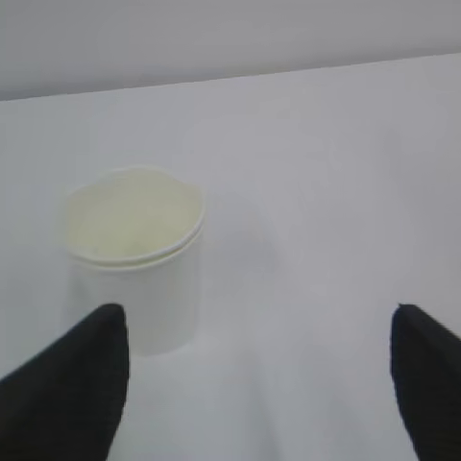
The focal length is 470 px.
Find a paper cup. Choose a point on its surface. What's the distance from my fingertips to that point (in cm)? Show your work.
Where the fingertips would meet: pixel (260, 339), depth ≈ 12.0 cm
Paper cup: pixel (133, 223), depth ≈ 25.8 cm
Ahead = object depth − fingertip depth = 25.8 − 12.0 = 13.8 cm
Right of the fingertips ≈ -6.7 cm
Down from the fingertips ≈ -2.7 cm
Total distance = √(ahead² + right² + down²) = √(13.8² + (-6.7)² + (-2.7)²) = 15.6 cm
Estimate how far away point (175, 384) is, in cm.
26.3
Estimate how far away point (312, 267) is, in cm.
33.0
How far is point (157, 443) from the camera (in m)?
0.239
